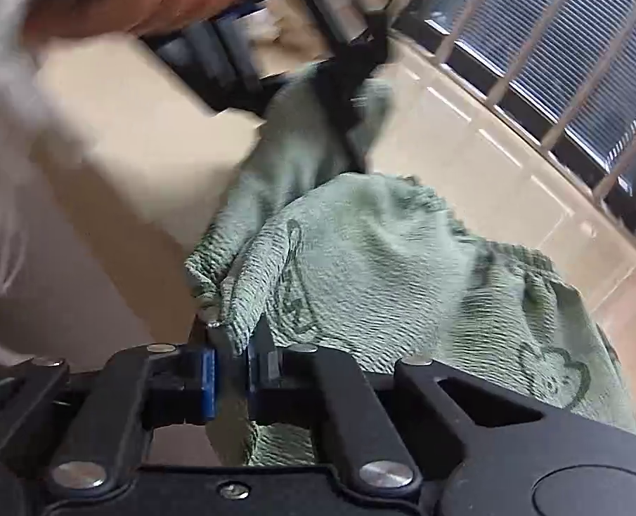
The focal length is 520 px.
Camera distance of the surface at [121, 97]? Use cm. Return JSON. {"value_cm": 27.6}
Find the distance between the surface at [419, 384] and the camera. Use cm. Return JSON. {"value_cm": 8.5}
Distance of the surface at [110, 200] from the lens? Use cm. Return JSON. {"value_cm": 22.5}
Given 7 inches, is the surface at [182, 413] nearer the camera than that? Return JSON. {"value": true}
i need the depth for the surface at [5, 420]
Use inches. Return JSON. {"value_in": 2.4}
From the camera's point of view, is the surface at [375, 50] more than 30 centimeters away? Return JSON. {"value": false}
